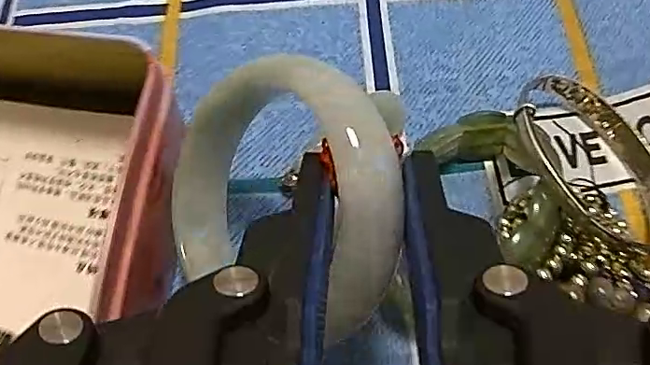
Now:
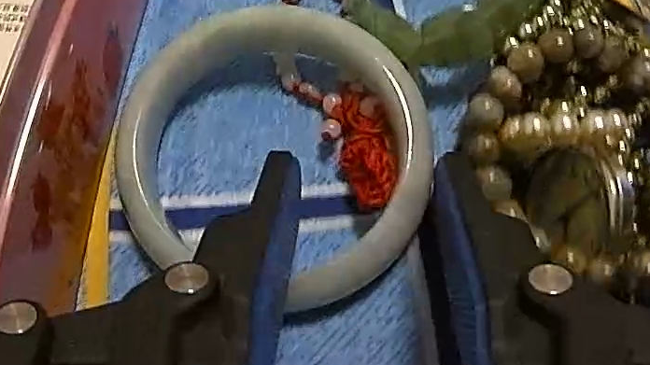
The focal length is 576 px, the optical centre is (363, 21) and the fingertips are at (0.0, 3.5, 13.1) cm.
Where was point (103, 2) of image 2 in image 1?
[149, 256]
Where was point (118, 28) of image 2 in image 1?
[162, 277]
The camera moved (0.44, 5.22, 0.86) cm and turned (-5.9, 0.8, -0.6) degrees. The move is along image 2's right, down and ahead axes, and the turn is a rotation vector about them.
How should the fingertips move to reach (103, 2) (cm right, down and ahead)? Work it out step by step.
Match in image 1: (149, 256)
Lens distortion: too large to triangulate
Depth by eye ≈ 13.0 cm
Right of the camera ≈ -6.3 cm
Down from the camera ≈ -0.5 cm
From the fingertips = (right, down, depth) − fingertips = (-6.3, -0.5, 13.0) − (0.0, 3.5, 13.1) = (-6.3, -4.0, -0.1) cm
Between the fingers? no
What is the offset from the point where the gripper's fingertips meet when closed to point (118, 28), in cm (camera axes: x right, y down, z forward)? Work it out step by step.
Match in image 1: (162, 277)
Lens distortion: too large to triangulate
Depth by eye ≈ 14.2 cm
Right of the camera ≈ -6.5 cm
Down from the camera ≈ 0.2 cm
From the fingertips = (right, down, depth) − fingertips = (-6.5, 0.2, 14.2) − (0.0, 3.5, 13.1) = (-6.5, -3.3, 1.1) cm
Between the fingers? no
